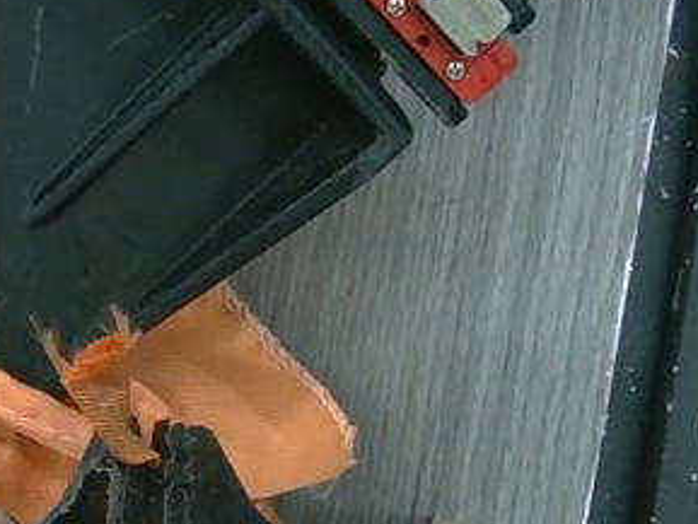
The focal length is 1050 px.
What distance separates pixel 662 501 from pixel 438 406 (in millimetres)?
56

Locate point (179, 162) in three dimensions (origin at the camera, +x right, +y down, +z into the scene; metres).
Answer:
(-0.024, -0.014, 0.144)

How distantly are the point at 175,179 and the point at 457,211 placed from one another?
13.4 centimetres

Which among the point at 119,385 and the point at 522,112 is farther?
the point at 522,112

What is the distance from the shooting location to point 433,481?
0.859 ft

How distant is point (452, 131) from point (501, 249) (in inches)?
1.26

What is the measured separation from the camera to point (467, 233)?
0.269 metres

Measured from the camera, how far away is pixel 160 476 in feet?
0.384

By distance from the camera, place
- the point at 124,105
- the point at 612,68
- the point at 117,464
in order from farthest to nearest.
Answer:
1. the point at 612,68
2. the point at 124,105
3. the point at 117,464

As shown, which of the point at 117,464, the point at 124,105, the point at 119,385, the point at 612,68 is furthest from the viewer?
the point at 612,68

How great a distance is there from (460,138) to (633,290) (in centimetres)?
5.6

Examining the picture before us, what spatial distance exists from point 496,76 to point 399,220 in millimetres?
145

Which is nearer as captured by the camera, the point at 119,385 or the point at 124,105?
the point at 124,105

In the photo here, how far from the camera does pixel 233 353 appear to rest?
178mm

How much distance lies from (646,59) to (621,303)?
0.060 meters

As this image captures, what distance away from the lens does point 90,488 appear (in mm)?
110

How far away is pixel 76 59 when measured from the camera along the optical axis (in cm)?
13.7

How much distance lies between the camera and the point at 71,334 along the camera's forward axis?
6.07 inches

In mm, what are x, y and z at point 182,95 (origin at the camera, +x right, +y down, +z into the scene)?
(-22, -21, 133)

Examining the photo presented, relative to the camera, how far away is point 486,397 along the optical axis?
263 millimetres

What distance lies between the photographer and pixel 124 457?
0.123 meters

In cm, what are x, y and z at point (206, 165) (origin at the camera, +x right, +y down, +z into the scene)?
(-2.0, -1.3, 14.5)
